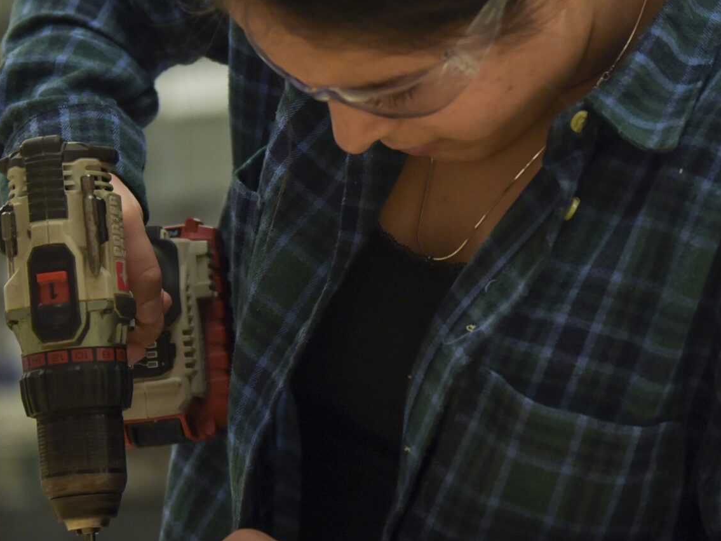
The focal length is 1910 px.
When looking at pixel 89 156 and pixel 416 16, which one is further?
pixel 89 156

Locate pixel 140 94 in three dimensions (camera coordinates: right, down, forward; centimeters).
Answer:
(-18, -14, 154)

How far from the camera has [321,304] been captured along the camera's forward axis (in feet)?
4.28

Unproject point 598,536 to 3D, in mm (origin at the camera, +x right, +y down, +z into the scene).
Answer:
(148, 165, 1189)

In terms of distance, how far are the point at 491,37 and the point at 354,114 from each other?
0.10m

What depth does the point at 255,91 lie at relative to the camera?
1.47m

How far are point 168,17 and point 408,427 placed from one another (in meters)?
0.49

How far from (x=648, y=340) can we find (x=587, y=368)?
4 centimetres

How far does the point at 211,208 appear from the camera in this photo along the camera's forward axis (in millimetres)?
5733

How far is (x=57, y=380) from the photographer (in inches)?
49.4

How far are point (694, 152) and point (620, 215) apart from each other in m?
0.06

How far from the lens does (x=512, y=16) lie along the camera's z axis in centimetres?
116

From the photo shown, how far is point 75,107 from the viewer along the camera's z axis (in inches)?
57.2

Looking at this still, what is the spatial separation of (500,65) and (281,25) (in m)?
0.15

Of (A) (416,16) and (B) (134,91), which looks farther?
(B) (134,91)

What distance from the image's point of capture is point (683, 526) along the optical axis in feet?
3.98

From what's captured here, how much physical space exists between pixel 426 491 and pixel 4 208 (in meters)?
0.35

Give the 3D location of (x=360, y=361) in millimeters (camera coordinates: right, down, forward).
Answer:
(0, 62, 1303)

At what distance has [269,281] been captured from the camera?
1330 mm

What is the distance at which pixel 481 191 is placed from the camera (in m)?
1.32
